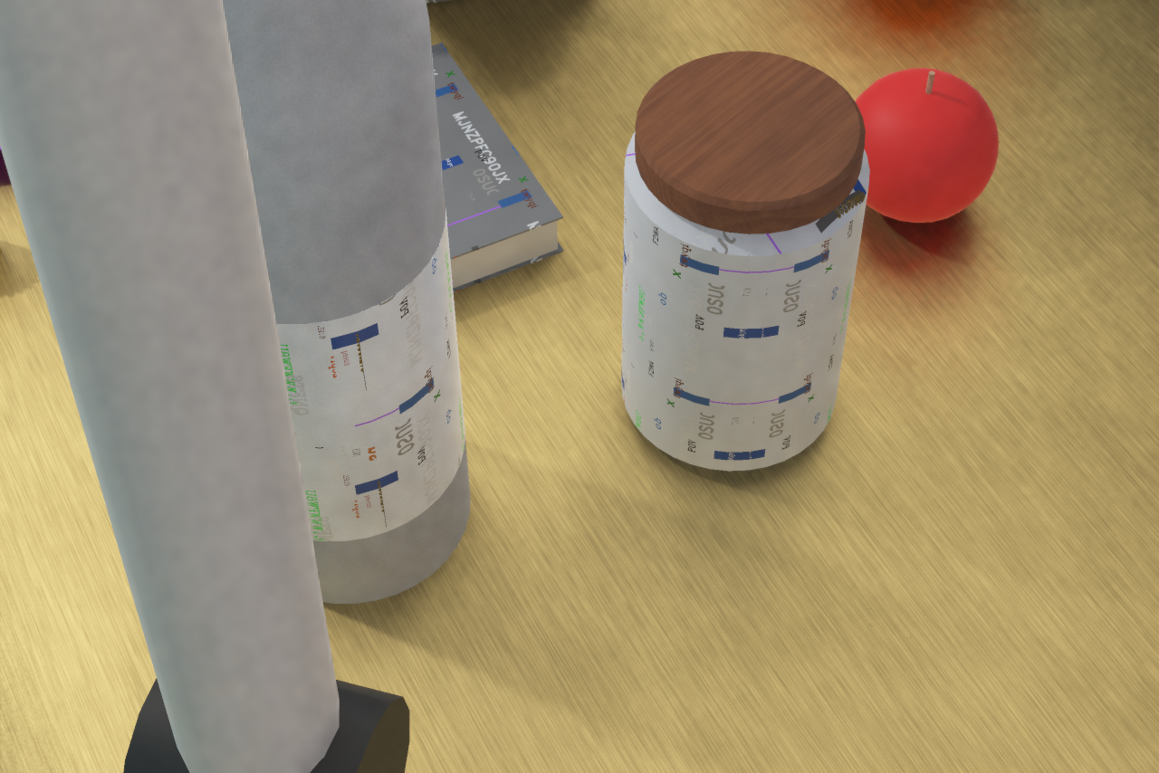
**Question:** In this picture, how far from the camera is the point at column 867, row 133?
**Answer:** Approximately 78.8 cm.

**Question:** Of the point at column 682, row 296 and the point at column 1015, row 146, which lies nearer to the camera?
**Answer:** The point at column 682, row 296.

**Question:** Depth estimate for the jar @ column 740, row 257, please.
**Answer:** Approximately 64.2 cm.

**Question:** The point at column 673, row 431 is how far from the camera?
**Answer:** Approximately 72.6 cm.

**Question:** Could you estimate how far the point at column 528, row 536 is from the camera?
**Answer:** Approximately 72.2 cm.

